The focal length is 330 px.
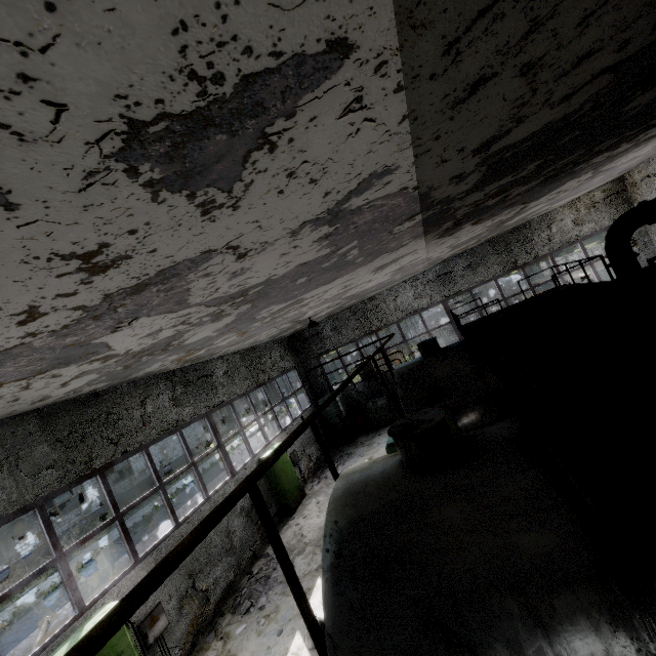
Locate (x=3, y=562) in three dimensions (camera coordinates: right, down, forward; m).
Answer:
(-21.96, 15.85, 22.20)

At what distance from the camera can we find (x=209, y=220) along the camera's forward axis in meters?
2.77

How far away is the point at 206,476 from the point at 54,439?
21.1 meters

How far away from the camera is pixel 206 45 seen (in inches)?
54.3

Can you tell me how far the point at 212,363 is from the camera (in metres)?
13.1

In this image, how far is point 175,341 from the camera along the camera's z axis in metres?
6.95

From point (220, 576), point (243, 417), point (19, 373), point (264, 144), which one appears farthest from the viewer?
point (243, 417)

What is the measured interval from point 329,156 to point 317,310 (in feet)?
34.2

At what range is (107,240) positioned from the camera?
2.40 metres

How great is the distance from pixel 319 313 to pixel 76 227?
12534mm

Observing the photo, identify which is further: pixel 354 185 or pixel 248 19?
pixel 354 185

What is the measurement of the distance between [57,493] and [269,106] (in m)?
8.97

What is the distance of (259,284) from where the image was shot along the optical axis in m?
5.46

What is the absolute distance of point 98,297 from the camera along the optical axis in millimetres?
3262

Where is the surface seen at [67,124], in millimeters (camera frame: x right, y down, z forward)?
(-1148, -895, 1443)

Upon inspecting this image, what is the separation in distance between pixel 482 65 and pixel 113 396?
1032 cm

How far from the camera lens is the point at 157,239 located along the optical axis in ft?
8.82

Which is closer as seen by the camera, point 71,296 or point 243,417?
point 71,296

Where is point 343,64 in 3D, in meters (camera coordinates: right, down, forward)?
(0.09, -1.44, 1.79)

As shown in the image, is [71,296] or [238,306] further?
[238,306]

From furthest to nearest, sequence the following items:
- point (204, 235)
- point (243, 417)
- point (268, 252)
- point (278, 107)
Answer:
point (243, 417) > point (268, 252) > point (204, 235) > point (278, 107)

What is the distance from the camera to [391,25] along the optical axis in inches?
66.3

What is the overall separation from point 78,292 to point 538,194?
35.8ft
